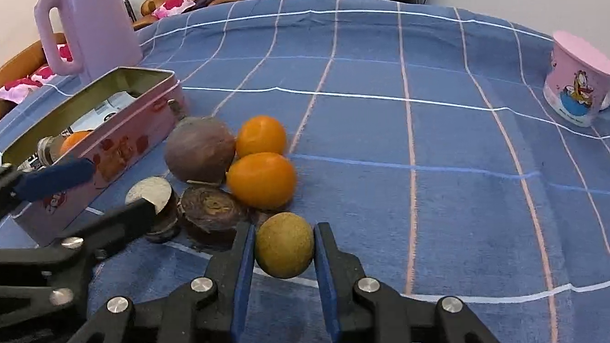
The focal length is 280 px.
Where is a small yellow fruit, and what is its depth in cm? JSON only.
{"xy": [284, 240], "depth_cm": 10.9}
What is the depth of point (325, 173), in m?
0.187
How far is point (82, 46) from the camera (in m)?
0.373
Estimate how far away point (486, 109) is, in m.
0.215
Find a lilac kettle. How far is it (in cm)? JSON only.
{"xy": [96, 23], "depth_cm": 36.9}
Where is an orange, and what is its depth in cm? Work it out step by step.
Pixel: (261, 180)
Endpoints: (226, 180), (295, 180)
Size in pixels = 295 - 226 = 69 px
True size ≈ 4.1 cm
Distance from the camera = focal length × true size / size in pixels = 280 × 4.1 / 69 = 16.6 cm
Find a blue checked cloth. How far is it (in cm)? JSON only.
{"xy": [432, 151], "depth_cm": 18.7}
